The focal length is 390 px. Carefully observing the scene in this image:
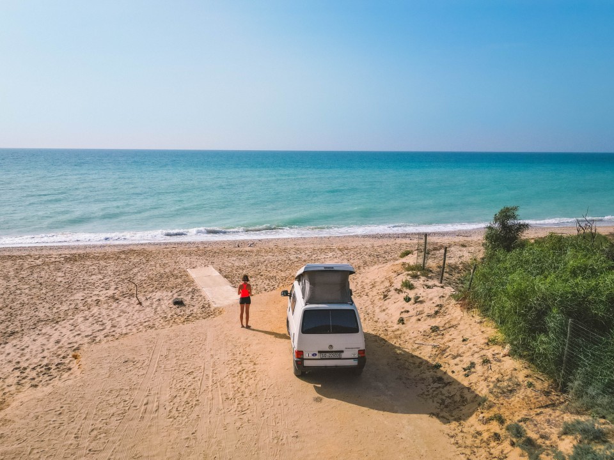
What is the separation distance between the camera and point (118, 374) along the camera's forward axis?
373 inches

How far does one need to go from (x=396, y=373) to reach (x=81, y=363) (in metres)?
8.07

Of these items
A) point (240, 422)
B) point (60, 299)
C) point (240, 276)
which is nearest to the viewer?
point (240, 422)

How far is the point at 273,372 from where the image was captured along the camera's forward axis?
9.31 m

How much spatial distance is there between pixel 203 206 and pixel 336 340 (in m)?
36.6

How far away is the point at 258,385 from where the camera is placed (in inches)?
348

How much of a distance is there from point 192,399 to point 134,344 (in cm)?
374

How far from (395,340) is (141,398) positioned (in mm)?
6555

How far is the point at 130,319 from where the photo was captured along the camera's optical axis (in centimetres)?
1303

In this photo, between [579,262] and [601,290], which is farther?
[579,262]

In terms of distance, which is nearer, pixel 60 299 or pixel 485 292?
pixel 485 292

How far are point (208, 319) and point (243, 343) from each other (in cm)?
243

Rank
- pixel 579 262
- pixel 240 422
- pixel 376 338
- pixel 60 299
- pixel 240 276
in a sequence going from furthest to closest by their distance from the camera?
1. pixel 240 276
2. pixel 60 299
3. pixel 376 338
4. pixel 579 262
5. pixel 240 422

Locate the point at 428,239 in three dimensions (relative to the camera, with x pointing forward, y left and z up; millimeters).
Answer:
(27203, -8574, -698)

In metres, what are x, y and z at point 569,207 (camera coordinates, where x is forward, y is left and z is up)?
(44.41, -30.16, 2.61)

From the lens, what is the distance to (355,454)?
6.63 meters

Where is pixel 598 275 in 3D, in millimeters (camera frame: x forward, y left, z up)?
(8359, -6314, -975)

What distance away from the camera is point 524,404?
693 cm

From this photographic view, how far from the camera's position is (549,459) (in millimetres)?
5555

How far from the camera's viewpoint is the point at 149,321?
507 inches

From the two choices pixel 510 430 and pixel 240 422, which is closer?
pixel 510 430

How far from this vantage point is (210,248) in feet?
82.1

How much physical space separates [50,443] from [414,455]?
6.57m
